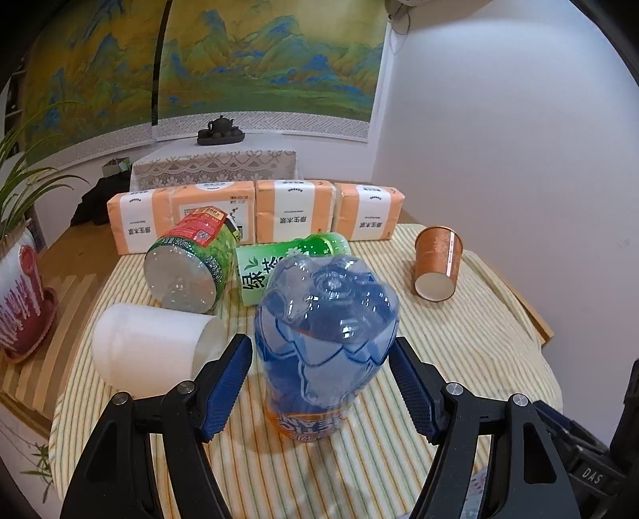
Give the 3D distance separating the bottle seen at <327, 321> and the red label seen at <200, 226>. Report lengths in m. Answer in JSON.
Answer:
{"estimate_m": 0.184}
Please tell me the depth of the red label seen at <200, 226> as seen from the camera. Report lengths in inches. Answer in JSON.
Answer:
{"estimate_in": 8.4}
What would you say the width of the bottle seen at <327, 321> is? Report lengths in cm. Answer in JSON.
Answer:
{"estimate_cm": 5.3}
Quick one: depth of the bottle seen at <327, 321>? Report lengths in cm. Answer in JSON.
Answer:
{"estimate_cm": 8.6}
